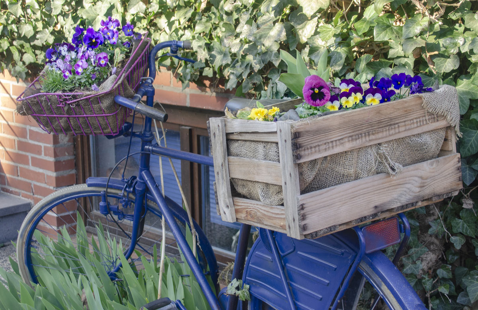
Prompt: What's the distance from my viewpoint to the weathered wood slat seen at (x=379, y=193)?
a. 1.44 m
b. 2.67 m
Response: a.

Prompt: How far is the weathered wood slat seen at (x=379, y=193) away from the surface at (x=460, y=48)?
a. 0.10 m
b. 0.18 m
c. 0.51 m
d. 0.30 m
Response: c.

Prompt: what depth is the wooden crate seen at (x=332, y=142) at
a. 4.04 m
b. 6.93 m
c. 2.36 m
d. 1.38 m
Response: d.

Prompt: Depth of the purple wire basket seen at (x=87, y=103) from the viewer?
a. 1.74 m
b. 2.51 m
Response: a.

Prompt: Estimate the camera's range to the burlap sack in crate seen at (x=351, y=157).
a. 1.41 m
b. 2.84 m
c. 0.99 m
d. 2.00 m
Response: a.

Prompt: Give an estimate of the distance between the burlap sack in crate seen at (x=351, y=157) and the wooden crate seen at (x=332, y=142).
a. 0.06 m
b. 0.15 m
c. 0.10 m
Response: a.

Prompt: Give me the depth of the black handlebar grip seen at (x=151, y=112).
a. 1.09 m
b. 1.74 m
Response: b.

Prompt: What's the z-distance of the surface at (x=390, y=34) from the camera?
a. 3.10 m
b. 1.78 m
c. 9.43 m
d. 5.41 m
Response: b.

